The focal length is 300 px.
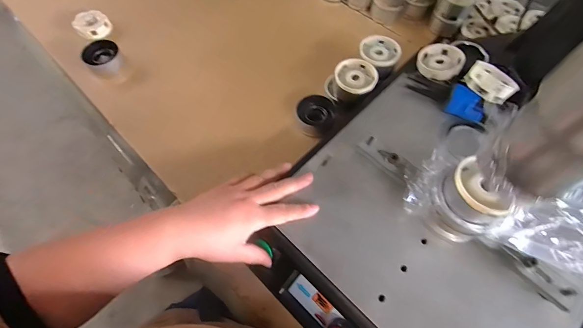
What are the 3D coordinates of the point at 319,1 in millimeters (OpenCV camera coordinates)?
(68, -390, 710)

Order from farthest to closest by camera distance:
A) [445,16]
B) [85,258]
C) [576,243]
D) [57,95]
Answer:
[57,95] > [445,16] > [576,243] > [85,258]

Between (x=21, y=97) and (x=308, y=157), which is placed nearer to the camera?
(x=308, y=157)

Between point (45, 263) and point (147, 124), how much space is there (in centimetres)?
33.9

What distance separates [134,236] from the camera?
1.000 ft

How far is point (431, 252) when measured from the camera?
368mm

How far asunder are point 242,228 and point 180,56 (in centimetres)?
50.3

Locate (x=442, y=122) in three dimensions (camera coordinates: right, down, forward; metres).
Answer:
(0.235, -0.064, 0.459)

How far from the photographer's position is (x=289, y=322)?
0.399m

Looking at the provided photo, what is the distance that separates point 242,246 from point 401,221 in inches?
8.02

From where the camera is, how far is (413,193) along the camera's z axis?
370 mm

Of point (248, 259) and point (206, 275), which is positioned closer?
point (248, 259)

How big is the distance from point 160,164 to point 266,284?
292mm

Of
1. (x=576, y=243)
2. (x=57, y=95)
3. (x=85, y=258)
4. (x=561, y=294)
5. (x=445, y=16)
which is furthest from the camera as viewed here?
(x=57, y=95)

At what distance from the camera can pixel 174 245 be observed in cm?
31.8

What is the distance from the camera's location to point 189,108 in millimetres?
615

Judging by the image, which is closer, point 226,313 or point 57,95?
point 226,313

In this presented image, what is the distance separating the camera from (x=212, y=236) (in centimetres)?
33.0

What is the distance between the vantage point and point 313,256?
0.359 meters

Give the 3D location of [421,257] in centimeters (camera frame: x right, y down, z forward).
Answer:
(16.1, 11.6, 36.6)

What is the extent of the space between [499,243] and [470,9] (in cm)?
51.6

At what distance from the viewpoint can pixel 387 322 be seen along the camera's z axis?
330mm

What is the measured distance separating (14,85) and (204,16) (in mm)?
1248
